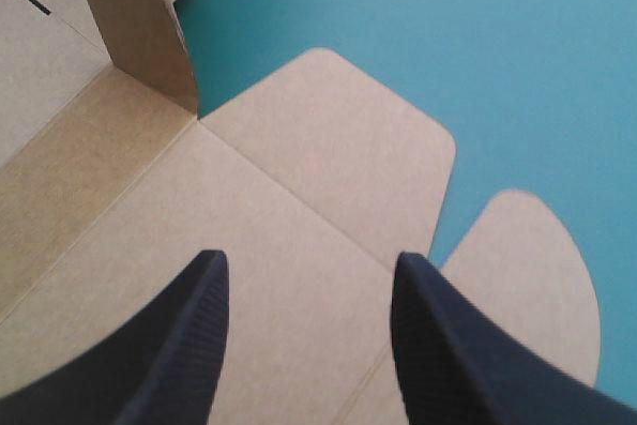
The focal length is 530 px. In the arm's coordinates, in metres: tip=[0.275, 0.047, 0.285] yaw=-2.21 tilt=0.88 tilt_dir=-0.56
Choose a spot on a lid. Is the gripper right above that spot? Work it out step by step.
Lid: at (327, 154)
Spot straight below the gripper: (332, 385)
Gap right in the picture ≈ -0.003 m
Gap up in the picture ≈ 0.148 m
Picture right, in the arm's axes = (cos(yaw), sin(yaw)) = (cos(-2.21), sin(-2.21)) = (-0.597, -0.803)
Picture up, in the arm's axes = (-sin(yaw), cos(yaw)) = (0.803, -0.597)
Move = gap right × picture right + gap up × picture up = -0.003 × (-0.597, -0.803) + 0.148 × (0.803, -0.597) = (0.121, -0.086) m
Target = tip + move = (0.275, 0.047) + (0.121, -0.086) = (0.396, -0.039) m
Distance to move = √(0.121² + (-0.086)²) = 0.148 m
Lined up (within 0.02 m)? 0.148 ≥ 0.02, so no
